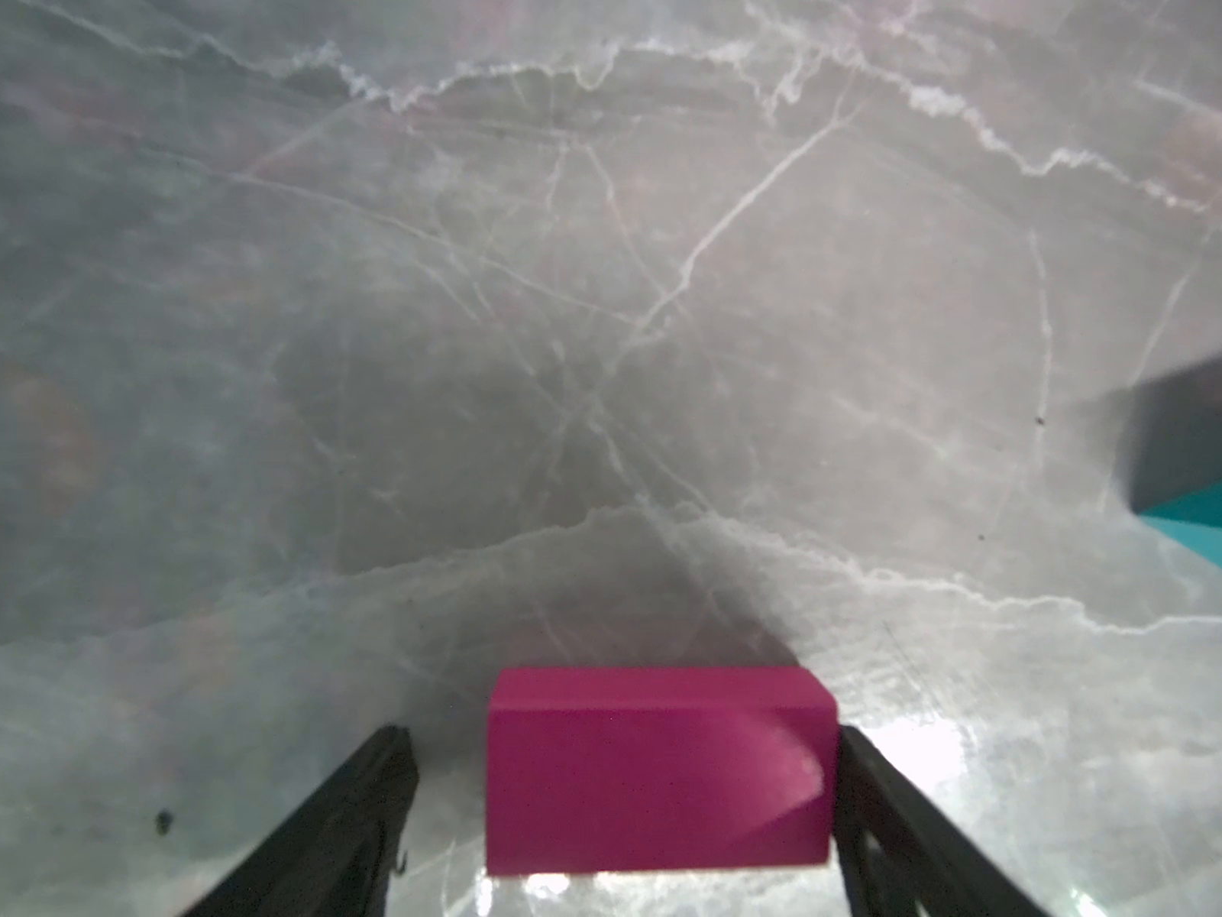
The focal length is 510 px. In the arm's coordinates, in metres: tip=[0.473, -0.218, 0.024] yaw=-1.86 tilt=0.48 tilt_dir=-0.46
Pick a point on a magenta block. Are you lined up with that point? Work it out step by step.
Magenta block: at (656, 769)
Where the gripper would land: (634, 750)
Gap right in the picture ≈ 0.002 m
Gap up in the picture ≈ 0.003 m
Picture right, in the arm's axes = (cos(yaw), sin(yaw)) = (cos(-1.86), sin(-1.86)) = (-0.285, -0.958)
Picture up, in the arm's axes = (-sin(yaw), cos(yaw)) = (0.958, -0.285)
Move = gap right * picture right + gap up * picture up = 0.002 * (-0.285, -0.958) + 0.003 * (0.958, -0.285) = (0.002, -0.003) m
New position = tip + move = (0.473, -0.218) + (0.002, -0.003) = (0.475, -0.221) m
Length of the move = sqrt(0.002^2 + (-0.003)^2) = 0.004 m
Lined up (within 0.02 m)? 0.004 < 0.02, so yes
